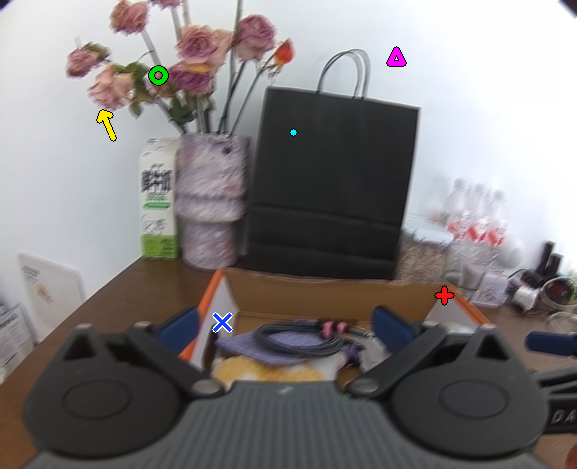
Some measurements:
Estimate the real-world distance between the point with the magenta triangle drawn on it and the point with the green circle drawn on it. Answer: 45.9 cm
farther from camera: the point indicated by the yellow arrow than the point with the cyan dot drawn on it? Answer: Yes
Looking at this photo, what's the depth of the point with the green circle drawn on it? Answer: 37.2 cm
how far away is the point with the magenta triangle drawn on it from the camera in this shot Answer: 41.9 cm
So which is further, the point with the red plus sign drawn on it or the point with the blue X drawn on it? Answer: The point with the red plus sign drawn on it
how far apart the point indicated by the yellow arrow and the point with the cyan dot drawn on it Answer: 49.7 cm
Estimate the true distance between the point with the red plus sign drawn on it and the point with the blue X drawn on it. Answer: 30.9 cm
